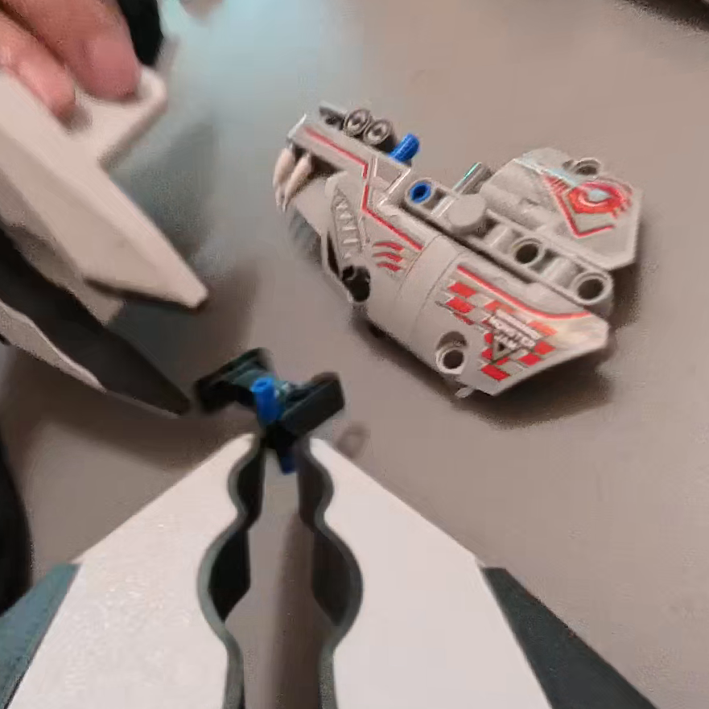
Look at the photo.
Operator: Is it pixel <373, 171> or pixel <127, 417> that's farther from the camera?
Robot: Pixel <127, 417>, I'd say.
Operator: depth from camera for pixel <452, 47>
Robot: I'd say 0.219 meters.
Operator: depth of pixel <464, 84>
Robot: Maybe 0.209 meters.
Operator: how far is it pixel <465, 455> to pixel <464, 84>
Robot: Roughly 0.113 meters in a straight line.
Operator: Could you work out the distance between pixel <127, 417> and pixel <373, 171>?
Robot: About 0.121 meters, straight-line.
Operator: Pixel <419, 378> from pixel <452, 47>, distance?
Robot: roughly 0.107 meters
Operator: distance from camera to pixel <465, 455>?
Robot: Roughly 0.149 meters from the viewpoint.
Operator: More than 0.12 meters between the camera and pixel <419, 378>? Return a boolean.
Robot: True
